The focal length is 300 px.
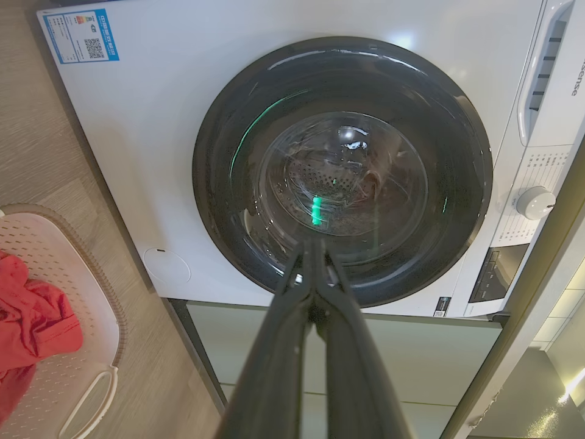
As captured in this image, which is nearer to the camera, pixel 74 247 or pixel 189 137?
pixel 74 247

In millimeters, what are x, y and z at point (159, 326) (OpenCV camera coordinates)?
(-359, 290, 848)

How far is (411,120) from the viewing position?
40.5 centimetres

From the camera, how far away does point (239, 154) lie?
19.15 inches

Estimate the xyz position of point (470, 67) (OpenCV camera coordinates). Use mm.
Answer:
(231, -199, 360)

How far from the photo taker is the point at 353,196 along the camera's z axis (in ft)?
1.73

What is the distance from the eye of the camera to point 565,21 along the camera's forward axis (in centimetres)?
31.1

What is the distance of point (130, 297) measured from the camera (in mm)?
733

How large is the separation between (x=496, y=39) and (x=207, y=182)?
459 mm

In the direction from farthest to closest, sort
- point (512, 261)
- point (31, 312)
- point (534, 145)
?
point (512, 261) → point (31, 312) → point (534, 145)

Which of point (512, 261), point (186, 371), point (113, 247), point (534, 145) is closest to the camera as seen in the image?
point (534, 145)

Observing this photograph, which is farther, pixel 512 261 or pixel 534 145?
pixel 512 261

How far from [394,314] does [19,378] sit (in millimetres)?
654

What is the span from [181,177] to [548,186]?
613 mm

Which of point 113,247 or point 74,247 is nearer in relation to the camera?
point 74,247

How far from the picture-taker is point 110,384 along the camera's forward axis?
0.46 m

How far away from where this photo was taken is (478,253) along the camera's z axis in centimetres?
52.0

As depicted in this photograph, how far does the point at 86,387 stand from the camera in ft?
1.48

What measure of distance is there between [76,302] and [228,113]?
0.37 metres

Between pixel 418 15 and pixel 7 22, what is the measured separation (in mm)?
583

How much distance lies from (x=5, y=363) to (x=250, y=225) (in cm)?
37.6

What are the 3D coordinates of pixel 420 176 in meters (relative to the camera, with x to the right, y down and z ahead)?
(0.208, -0.070, 0.466)

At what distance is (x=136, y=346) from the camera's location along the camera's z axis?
29.96 inches
